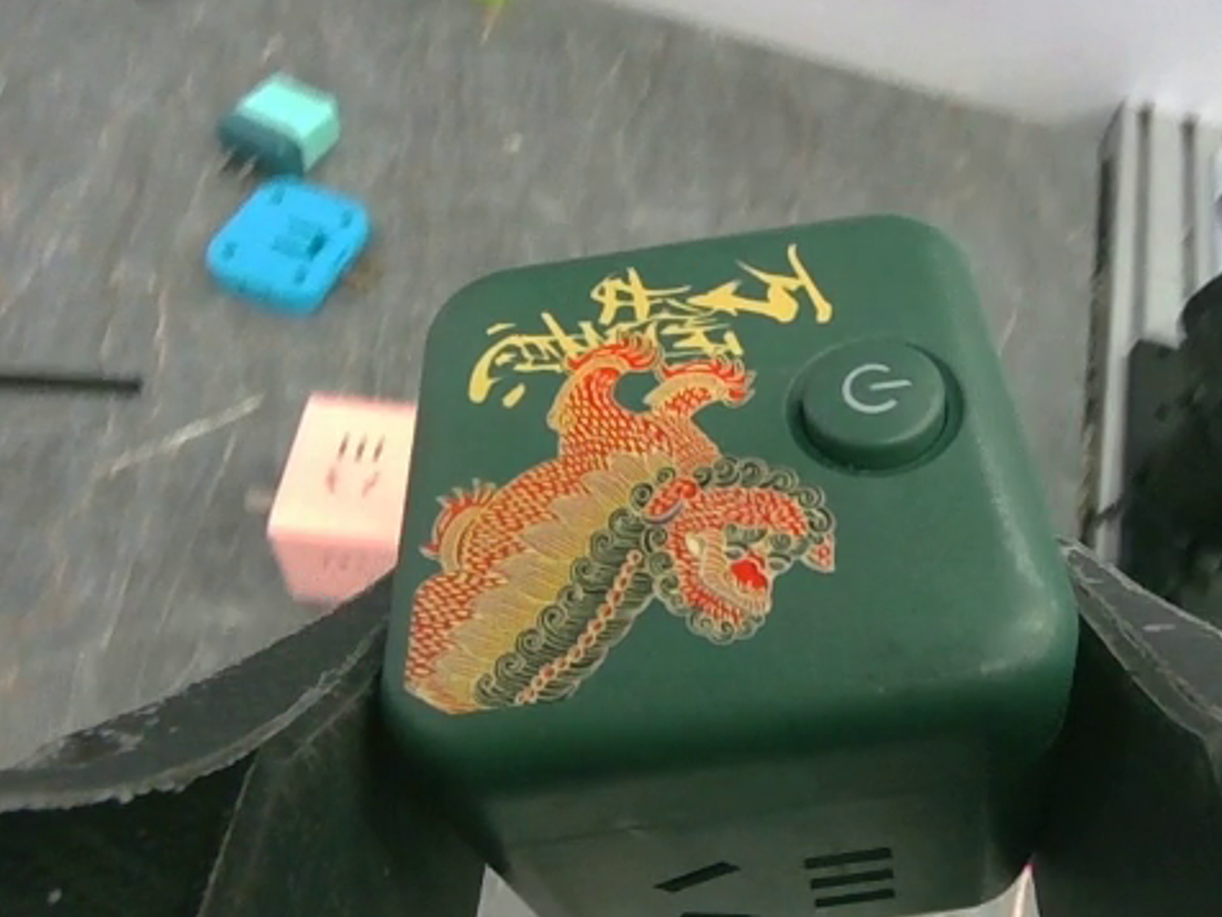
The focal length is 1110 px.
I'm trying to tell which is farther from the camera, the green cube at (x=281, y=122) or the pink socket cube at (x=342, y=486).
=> green cube
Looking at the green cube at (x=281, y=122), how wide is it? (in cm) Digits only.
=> 5.0
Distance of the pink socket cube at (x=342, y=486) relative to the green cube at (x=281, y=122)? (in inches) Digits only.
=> 9.4
